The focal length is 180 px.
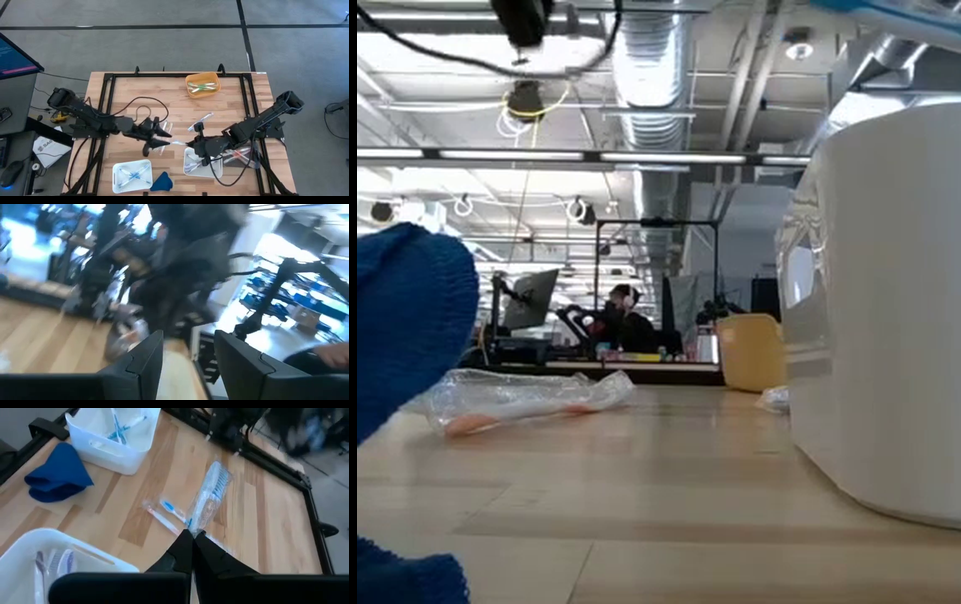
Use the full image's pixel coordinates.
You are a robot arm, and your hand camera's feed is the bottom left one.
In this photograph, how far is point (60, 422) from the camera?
35.1cm

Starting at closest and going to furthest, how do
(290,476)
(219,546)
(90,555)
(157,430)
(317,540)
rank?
1. (90,555)
2. (219,546)
3. (157,430)
4. (317,540)
5. (290,476)

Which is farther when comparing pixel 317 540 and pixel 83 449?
pixel 317 540

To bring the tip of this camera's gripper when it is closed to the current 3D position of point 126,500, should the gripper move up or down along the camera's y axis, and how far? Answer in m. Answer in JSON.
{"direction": "up", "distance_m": 0.029}

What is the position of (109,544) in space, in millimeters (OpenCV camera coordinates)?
(-106, 61, 287)

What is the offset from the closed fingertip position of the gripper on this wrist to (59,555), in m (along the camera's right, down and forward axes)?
(-0.165, 0.046, 0.127)

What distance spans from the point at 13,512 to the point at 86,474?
0.374 ft

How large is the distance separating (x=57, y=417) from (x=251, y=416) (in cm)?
47.9

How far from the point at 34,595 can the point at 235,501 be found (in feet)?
1.422

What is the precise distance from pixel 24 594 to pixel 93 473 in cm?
20.8

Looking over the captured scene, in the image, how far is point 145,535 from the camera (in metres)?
0.319

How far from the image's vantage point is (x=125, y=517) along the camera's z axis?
319 millimetres

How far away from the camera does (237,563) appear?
0.064 meters

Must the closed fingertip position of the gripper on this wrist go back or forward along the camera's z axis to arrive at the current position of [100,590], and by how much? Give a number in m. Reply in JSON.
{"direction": "back", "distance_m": 0.074}

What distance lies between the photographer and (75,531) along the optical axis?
27.3cm

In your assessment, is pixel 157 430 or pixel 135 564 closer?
pixel 135 564

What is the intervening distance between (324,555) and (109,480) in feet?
1.988

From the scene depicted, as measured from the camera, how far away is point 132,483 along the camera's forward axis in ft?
1.173

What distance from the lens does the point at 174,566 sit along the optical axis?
0.204ft

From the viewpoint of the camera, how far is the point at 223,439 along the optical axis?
0.541 m

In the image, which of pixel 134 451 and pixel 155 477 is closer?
pixel 134 451

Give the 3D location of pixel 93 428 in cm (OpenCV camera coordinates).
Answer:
(-16.4, -15.9, 35.5)

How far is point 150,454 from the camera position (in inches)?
16.38

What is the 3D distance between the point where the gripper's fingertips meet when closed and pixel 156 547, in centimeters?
21.9

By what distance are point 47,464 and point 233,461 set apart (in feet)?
1.565

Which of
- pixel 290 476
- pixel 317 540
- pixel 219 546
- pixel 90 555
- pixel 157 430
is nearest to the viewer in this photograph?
pixel 90 555

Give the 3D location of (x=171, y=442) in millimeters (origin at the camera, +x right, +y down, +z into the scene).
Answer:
(-8, -171, 468)
